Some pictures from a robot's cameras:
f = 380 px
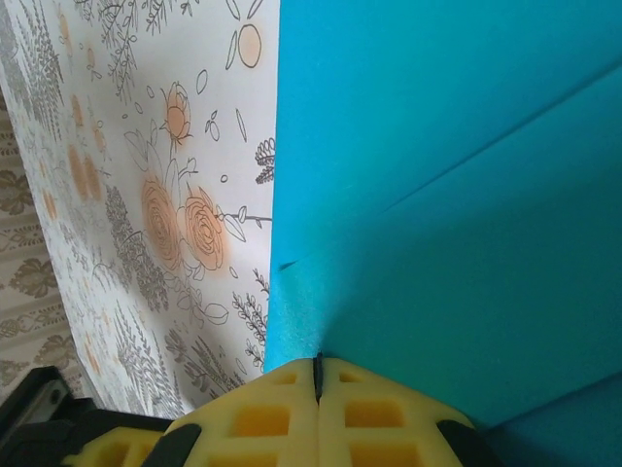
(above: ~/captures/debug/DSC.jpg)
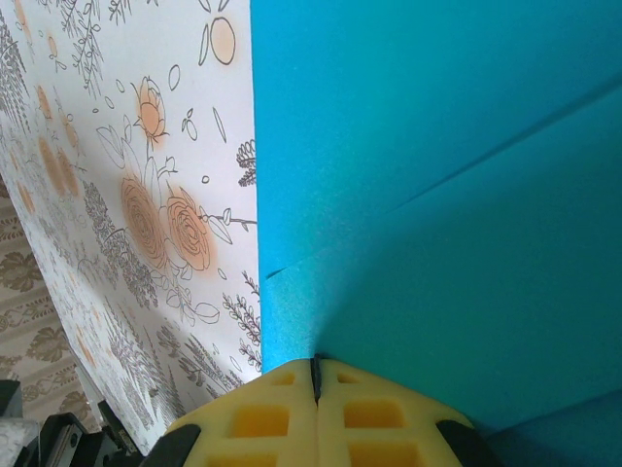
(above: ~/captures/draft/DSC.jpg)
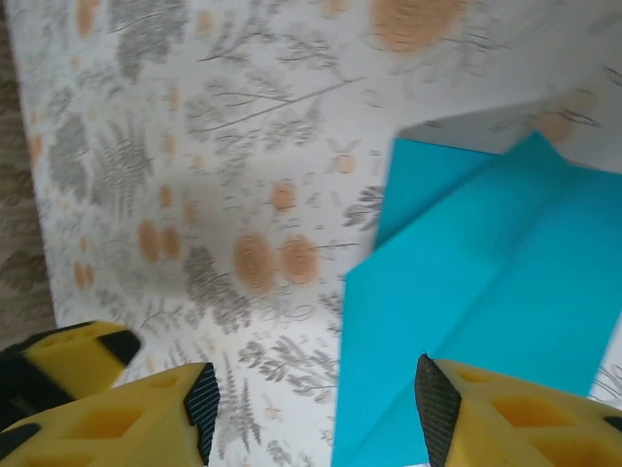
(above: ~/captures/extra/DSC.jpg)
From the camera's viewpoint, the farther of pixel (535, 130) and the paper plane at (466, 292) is the paper plane at (466, 292).
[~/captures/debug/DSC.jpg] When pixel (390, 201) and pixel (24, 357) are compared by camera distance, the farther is pixel (24, 357).
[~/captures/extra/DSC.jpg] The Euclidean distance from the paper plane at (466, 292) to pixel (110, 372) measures 22.0 cm.
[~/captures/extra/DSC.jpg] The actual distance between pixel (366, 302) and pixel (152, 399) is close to 13.5 cm.
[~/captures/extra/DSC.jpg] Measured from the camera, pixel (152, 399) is 7.1 cm away.
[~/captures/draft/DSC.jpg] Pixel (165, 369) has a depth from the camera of 20.8 cm.
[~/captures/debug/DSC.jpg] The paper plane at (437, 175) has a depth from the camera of 5.7 cm.
